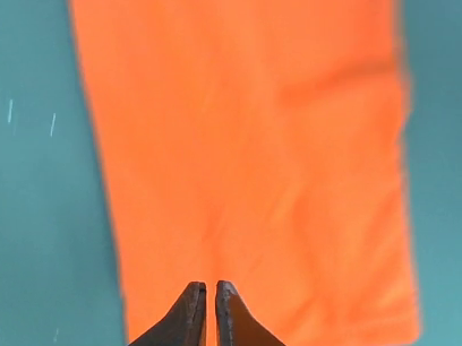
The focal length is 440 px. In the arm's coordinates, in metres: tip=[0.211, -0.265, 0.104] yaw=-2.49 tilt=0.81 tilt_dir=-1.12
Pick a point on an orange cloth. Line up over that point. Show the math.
Orange cloth: at (245, 83)
Spot straight below the gripper: (179, 258)
Error right in the picture ≈ 0.035 m
Error up in the picture ≈ 0.092 m
Picture right, in the arm's axes = (cos(yaw), sin(yaw)) = (cos(-2.49), sin(-2.49)) = (-0.795, -0.606)
Picture up, in the arm's axes = (-sin(yaw), cos(yaw)) = (0.606, -0.795)
Move = error right × picture right + error up × picture up = 0.035 × (-0.795, -0.606) + 0.092 × (0.606, -0.795) = (0.028, -0.094) m
New position = tip + move = (0.211, -0.265) + (0.028, -0.094) = (0.239, -0.359) m
Distance to move = √(0.028² + (-0.094)²) = 0.098 m
Lined up already (within 0.02 m)? 0.098 ≥ 0.02, so no
